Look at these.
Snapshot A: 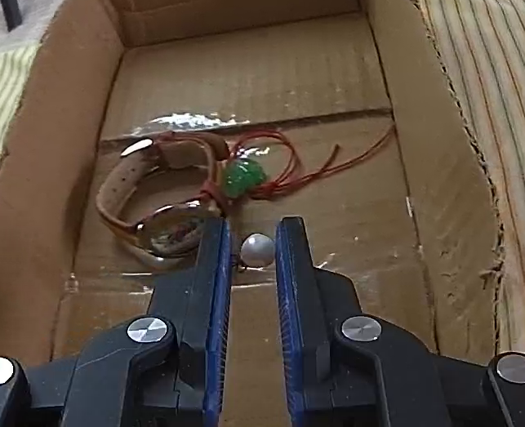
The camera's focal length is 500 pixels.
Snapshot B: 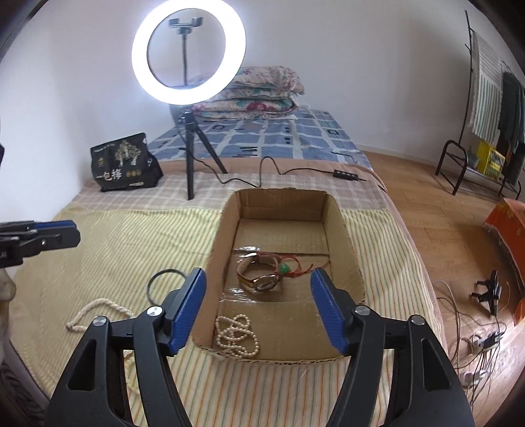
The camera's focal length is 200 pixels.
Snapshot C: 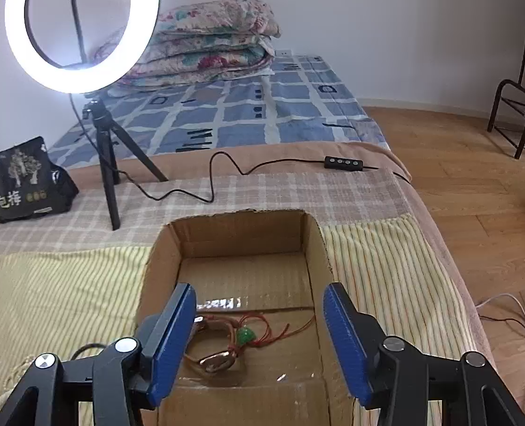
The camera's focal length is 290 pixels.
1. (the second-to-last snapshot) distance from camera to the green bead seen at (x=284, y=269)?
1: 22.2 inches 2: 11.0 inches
2
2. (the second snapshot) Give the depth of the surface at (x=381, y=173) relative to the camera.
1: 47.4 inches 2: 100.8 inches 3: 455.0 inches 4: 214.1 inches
1
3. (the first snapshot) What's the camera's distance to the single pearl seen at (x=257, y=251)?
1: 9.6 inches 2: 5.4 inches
2
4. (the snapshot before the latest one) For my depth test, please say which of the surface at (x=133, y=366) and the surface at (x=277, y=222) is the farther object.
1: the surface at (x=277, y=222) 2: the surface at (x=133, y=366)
1
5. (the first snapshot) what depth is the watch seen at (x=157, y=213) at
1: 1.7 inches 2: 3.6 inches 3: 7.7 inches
3
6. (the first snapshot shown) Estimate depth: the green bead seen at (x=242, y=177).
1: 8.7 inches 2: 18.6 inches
1
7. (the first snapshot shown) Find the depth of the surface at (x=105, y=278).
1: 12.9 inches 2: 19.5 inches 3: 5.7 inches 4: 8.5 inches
4
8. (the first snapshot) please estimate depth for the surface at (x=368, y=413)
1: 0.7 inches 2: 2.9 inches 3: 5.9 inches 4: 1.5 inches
2
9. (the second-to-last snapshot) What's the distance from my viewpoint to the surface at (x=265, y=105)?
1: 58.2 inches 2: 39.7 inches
2
